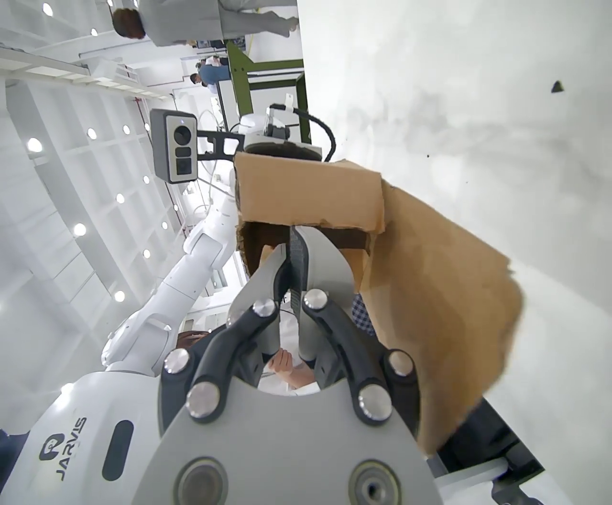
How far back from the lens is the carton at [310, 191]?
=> Roughly 13.6 cm.
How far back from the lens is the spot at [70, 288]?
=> Roughly 346.1 cm.
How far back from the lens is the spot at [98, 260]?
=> Roughly 411.1 cm.
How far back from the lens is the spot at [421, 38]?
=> Roughly 21.4 cm.
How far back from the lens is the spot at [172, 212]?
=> Roughly 649.7 cm.
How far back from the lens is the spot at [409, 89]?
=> Roughly 25.0 cm.
